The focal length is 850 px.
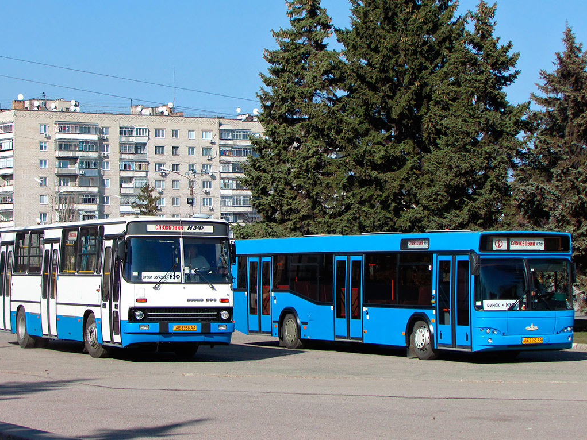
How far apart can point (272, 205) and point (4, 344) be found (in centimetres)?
1809

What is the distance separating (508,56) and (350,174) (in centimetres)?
807

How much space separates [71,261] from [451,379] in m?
9.44

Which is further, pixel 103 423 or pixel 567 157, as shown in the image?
pixel 567 157

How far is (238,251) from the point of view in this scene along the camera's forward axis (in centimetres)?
2441

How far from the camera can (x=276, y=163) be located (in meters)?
39.6

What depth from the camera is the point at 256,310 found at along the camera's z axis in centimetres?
2356

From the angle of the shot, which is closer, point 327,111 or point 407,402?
point 407,402

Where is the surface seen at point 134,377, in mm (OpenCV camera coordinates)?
(-2746, 2711, 14528)

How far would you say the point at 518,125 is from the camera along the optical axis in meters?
31.9

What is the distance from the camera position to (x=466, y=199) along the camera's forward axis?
3131cm

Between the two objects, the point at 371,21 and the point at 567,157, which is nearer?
the point at 567,157

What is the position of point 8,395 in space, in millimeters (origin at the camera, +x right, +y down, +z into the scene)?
(-4057, 2504, 11980)

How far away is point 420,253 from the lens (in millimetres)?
18447

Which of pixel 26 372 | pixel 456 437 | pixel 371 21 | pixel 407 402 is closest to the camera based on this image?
pixel 456 437

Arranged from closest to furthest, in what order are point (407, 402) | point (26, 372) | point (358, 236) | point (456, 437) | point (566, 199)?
point (456, 437) → point (407, 402) → point (26, 372) → point (358, 236) → point (566, 199)

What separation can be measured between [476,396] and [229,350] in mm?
10137

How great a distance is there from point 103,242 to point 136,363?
2.68m

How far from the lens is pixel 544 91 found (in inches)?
1126

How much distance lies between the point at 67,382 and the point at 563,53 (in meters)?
20.7

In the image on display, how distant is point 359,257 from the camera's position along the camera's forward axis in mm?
20221

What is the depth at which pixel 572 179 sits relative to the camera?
27.1 m

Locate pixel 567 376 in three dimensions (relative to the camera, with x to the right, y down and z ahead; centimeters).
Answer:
(476, 272, 1477)
